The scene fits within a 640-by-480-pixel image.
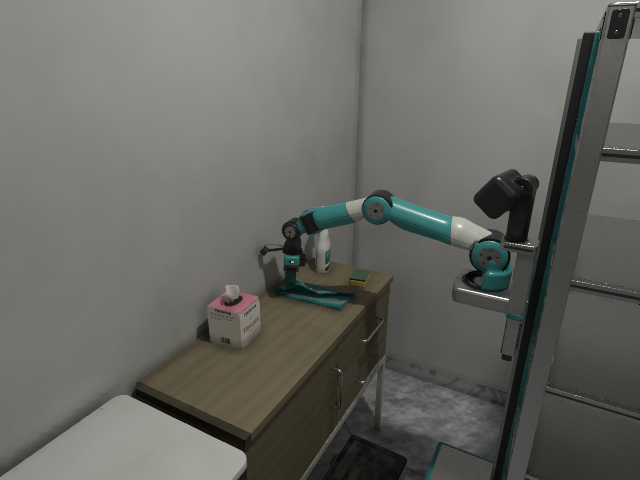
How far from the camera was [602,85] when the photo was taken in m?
0.750

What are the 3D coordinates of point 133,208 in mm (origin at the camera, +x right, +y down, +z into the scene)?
(-448, -76, 1056)

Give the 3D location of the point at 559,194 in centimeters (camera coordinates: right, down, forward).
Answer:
(59.1, -11.2, 108.5)

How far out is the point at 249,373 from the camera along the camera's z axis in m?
1.196

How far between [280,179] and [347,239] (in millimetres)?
746

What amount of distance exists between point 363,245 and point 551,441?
1309 millimetres

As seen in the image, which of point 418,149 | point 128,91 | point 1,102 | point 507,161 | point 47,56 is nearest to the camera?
point 1,102

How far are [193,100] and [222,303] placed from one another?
57.6cm

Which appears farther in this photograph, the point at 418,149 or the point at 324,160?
the point at 418,149

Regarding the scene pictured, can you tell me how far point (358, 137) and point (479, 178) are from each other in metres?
0.596

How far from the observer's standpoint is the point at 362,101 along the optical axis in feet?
6.768

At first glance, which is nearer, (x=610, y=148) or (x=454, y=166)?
(x=610, y=148)

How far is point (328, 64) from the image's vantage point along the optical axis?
1.761 metres

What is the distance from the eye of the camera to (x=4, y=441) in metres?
0.882

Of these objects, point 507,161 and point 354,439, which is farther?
point 507,161

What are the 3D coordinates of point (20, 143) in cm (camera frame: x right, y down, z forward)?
(-55.1, -17.8, 81.0)

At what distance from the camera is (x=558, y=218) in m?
1.079

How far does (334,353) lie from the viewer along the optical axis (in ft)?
4.547

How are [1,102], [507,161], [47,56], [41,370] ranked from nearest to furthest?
[1,102] < [47,56] < [41,370] < [507,161]

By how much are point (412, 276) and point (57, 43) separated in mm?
1780

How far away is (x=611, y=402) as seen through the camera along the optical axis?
3.022 feet

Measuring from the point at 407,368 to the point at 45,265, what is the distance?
1.940 metres

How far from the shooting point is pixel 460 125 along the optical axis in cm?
188.8
